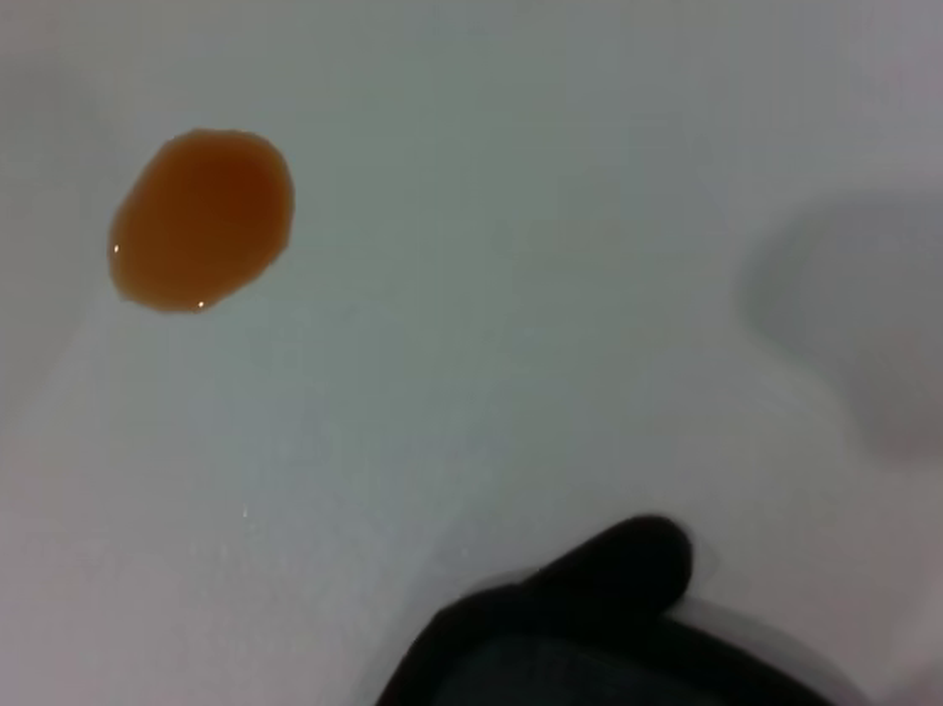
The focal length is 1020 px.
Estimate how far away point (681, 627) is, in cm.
20.2
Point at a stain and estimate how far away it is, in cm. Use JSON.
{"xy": [203, 223], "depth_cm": 22.9}
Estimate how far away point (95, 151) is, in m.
0.235
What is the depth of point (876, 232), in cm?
21.4
